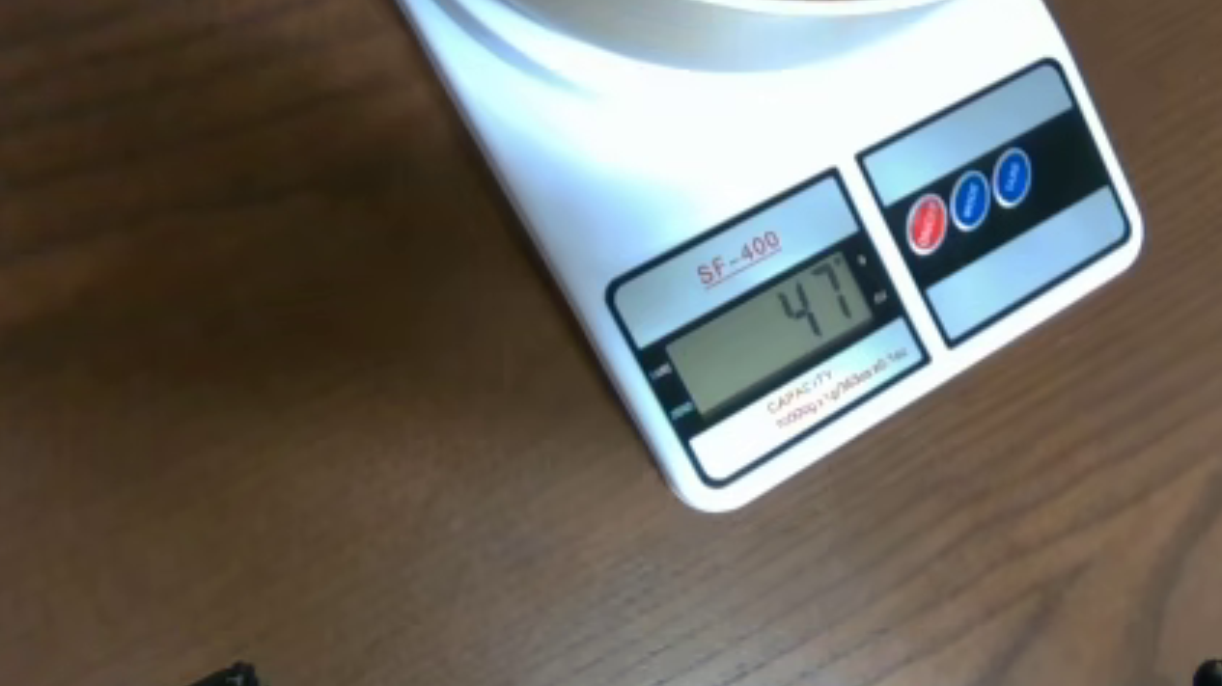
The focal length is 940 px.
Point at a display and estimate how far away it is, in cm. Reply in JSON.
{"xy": [809, 308], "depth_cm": 23.1}
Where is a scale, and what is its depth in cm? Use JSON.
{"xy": [815, 227], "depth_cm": 23.2}
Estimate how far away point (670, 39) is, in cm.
16.6
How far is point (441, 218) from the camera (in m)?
0.229
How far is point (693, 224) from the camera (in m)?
0.223
